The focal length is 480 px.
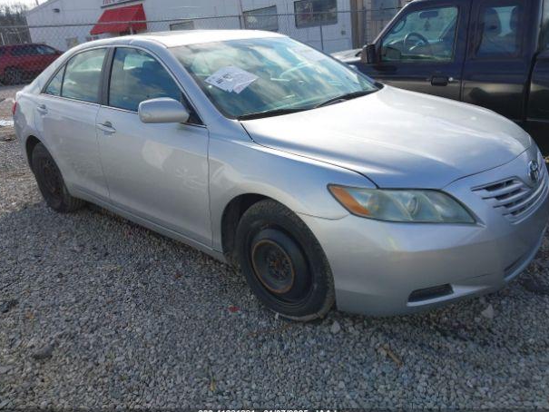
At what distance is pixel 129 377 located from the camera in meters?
2.50

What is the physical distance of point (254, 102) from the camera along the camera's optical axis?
301cm

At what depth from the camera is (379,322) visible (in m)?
2.74

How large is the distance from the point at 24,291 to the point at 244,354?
180 centimetres

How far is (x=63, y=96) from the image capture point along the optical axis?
4201 millimetres

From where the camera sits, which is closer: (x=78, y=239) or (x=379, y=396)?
(x=379, y=396)

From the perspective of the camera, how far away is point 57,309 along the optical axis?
10.3 ft

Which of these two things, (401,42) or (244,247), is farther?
(401,42)

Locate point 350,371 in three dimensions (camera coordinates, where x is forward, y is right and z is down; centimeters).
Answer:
(241, 38, 82)

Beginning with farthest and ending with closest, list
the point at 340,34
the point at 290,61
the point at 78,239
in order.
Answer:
the point at 340,34
the point at 78,239
the point at 290,61

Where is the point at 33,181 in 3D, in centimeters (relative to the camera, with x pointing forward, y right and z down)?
(607, -302, -31)

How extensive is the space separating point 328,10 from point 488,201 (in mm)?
16437

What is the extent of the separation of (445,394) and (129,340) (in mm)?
1708

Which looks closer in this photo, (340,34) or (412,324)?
(412,324)

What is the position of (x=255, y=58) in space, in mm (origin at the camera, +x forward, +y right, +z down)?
(3407, -134, -1039)

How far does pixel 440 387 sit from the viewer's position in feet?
7.41

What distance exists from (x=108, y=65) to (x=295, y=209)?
2.18 m

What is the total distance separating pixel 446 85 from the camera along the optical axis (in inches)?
182

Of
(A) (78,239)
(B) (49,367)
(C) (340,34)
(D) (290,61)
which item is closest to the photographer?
(B) (49,367)

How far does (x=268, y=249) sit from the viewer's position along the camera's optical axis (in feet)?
8.89

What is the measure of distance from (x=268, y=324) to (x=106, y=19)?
993 inches

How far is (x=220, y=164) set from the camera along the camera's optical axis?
9.08ft

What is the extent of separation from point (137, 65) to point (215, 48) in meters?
0.58
